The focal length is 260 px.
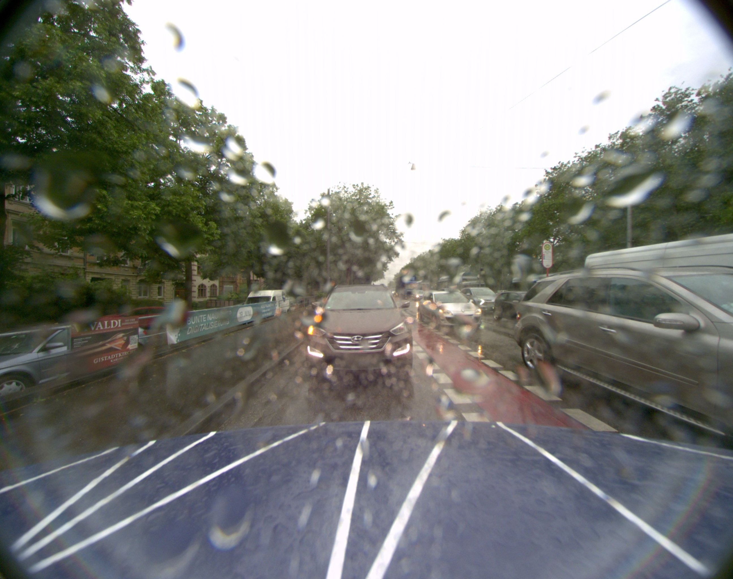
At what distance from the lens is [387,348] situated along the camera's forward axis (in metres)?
3.98

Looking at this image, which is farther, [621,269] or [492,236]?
[492,236]

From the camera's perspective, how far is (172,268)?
40.3ft

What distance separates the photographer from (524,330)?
4.68 m

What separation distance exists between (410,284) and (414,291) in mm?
6048

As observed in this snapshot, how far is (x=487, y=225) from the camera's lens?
58.4 m

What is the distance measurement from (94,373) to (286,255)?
28614mm

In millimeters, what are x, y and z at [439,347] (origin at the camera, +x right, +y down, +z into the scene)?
(2002, 1552, 7245)

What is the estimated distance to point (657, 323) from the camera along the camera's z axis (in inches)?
101

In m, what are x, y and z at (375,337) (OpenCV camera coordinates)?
(0.12, 0.72, 4.09)

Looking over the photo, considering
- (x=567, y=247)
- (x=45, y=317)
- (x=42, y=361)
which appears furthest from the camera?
(x=567, y=247)

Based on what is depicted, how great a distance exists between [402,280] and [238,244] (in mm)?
29205

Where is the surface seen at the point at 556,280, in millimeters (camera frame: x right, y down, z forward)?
(19777, -1307, 27072)

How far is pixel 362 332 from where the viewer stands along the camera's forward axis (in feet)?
13.7

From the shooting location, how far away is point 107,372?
4.51m

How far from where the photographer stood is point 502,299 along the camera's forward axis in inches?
478

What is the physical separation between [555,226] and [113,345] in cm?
4699

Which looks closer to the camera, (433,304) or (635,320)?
(635,320)

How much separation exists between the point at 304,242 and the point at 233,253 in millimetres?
14115

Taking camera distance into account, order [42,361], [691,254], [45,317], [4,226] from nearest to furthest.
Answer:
[691,254], [42,361], [4,226], [45,317]

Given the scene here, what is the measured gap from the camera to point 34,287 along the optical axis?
48.0 ft

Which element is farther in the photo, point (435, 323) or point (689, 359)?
point (435, 323)

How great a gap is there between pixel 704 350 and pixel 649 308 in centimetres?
58
